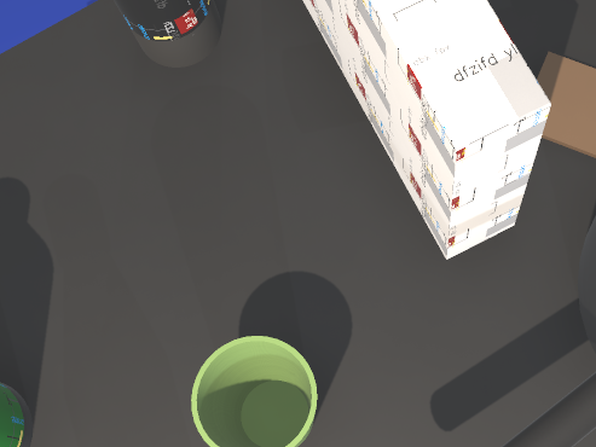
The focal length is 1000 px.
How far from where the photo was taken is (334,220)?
26.38 inches

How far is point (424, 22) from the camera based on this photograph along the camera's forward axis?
0.484m

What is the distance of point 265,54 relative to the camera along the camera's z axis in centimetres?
71.2

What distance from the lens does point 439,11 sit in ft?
1.591

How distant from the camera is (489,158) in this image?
0.497m

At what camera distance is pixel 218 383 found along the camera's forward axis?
1.928 feet

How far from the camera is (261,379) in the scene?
24.96 inches
